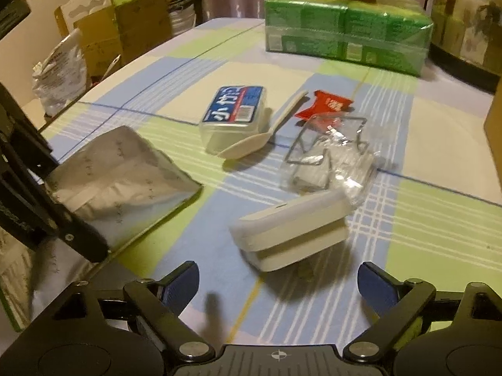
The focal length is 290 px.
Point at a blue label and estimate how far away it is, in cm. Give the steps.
Location: (235, 104)
Endpoints: (210, 104), (258, 104)
Size in the image = 258 − 210 = 48 px
Actual size ≈ 4.8 cm
Depth = focal length × actual size / size in the image = 290 × 4.8 / 48 = 29.0 cm
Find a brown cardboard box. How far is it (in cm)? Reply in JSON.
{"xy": [129, 29], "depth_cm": 92.7}
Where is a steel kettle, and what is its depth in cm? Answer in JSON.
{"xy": [480, 13], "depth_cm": 32.2}
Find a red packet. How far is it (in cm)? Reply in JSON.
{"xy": [327, 102], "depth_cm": 29.8}
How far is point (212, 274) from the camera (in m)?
0.187
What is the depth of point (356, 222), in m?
0.216
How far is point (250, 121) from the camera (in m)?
0.257
